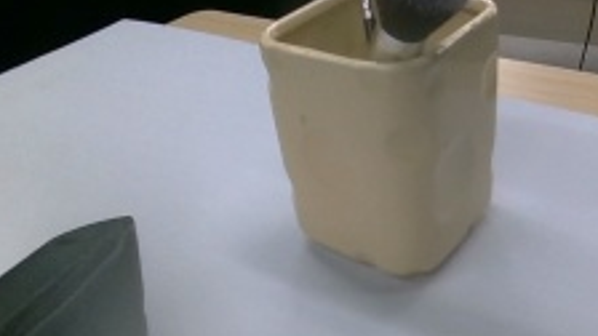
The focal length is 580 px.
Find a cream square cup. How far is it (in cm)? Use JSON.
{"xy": [383, 124], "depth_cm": 21.2}
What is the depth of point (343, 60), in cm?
20.8
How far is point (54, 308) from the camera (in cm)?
6.6
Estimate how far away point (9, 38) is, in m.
0.955
